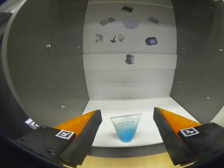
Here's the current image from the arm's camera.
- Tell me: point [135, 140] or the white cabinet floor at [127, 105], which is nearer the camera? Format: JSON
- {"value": "point [135, 140]"}
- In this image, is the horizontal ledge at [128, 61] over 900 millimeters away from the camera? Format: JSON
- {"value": false}
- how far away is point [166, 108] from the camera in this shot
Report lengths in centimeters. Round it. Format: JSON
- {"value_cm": 38}
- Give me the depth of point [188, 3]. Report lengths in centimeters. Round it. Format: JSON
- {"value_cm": 21}
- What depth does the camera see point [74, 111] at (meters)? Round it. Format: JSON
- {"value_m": 0.32}
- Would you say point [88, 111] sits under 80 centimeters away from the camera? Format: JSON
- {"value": true}
